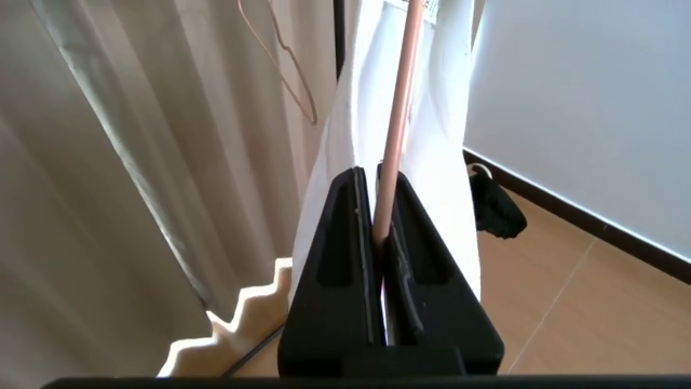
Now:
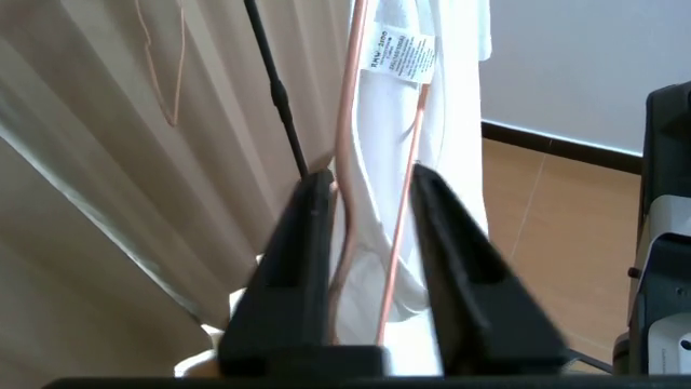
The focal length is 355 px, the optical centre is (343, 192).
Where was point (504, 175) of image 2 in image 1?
[546, 248]
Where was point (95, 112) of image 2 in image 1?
[170, 92]
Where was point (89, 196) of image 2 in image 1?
[142, 166]
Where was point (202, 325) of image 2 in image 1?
[207, 311]
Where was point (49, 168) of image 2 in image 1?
[116, 133]
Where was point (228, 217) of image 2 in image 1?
[260, 216]
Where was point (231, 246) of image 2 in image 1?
[255, 244]
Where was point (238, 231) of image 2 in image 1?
[266, 231]
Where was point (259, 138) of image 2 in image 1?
[311, 149]
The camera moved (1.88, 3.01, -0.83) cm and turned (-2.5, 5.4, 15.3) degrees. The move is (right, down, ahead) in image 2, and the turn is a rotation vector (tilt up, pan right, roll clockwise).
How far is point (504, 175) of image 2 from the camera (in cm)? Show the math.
Same point in image 1: (546, 248)
Lens distortion: small
Without the rotation = (546, 248) rotated by (2.5, -5.4, -15.3) degrees = (509, 182)
Shift in y = 182 − 175 = 7 px, too small to triangulate
Estimated depth ≈ 161.3 cm
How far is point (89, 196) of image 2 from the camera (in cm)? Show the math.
Same point in image 1: (142, 166)
Lens distortion: small
Without the rotation = (142, 166) rotated by (2.5, -5.4, -15.3) degrees = (93, 211)
Shift in y = 211 − 196 = 15 px
Pixels from centre = 211 − 192 = 19 px
Depth = (focal length × move down − pixels from centre × move ahead) ÷ shift = (355 × 3.01 − 19 × (-0.83)) ÷ 15 = (1068.55 − (-15.77)) ÷ 15 = 1084.32 ÷ 15 = 72.3 cm
